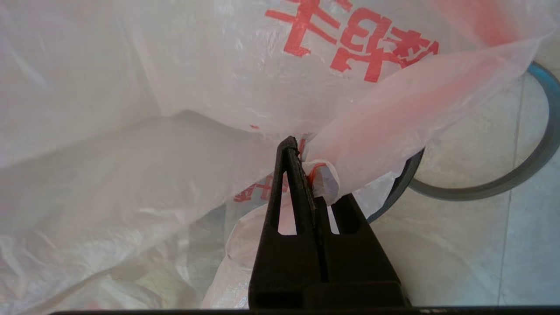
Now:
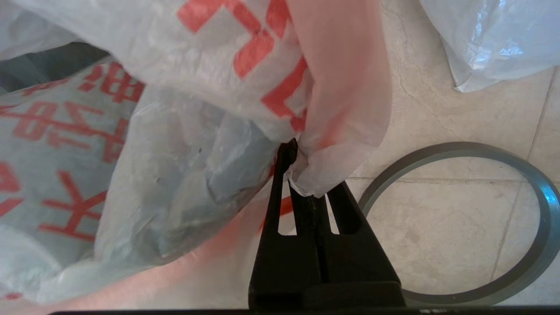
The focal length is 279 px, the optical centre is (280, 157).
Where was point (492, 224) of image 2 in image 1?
[505, 118]
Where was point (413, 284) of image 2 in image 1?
[444, 181]
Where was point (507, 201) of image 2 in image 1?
[514, 95]
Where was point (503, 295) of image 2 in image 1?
[524, 177]
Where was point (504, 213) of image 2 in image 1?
[514, 107]
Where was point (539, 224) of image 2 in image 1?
[550, 110]
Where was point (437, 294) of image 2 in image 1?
[467, 187]
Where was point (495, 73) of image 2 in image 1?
out of view
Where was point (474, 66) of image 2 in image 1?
out of view
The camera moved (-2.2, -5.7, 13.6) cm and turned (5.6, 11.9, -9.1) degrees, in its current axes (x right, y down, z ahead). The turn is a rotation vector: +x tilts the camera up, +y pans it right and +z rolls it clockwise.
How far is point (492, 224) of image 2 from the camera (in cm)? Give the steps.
In image 1: (505, 118)
Lens distortion: small
Without the rotation = (505, 118) rotated by (-5.6, -11.9, 9.1) degrees = (423, 176)
Parallax in x = 423 - 492 = -69 px
Pixels from centre = 423 - 280 = 143 px
Depth = (focal length × move right - pixels from centre × move ahead) / parallax = (279 × (-2.2) - 143 × 13.6) / (-69) = (-613.8 - 1944.8) / (-69) = -2558.6 / (-69) = 37.1 cm
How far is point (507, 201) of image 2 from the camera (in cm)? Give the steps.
In image 1: (514, 95)
Lens distortion: too large to triangulate
Estimated depth ≈ 35.3 cm
